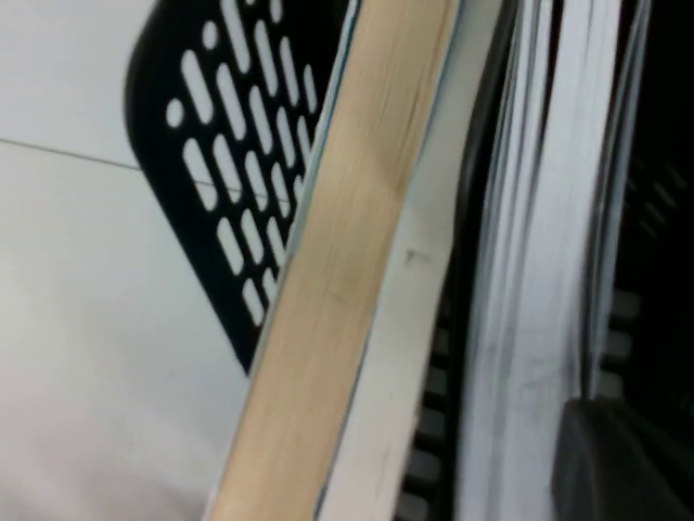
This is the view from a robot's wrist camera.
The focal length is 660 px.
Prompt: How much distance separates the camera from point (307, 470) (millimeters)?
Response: 159 mm.

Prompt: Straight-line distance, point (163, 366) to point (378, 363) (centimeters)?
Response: It comes to 29.2 cm.

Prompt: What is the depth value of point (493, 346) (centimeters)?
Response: I'd estimate 12.8 cm.

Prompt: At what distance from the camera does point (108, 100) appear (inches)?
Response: Point (108, 100) sits about 19.2 in away.

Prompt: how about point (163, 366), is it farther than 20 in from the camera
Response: No.

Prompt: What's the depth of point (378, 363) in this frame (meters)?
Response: The camera is 0.162 m from point (378, 363).

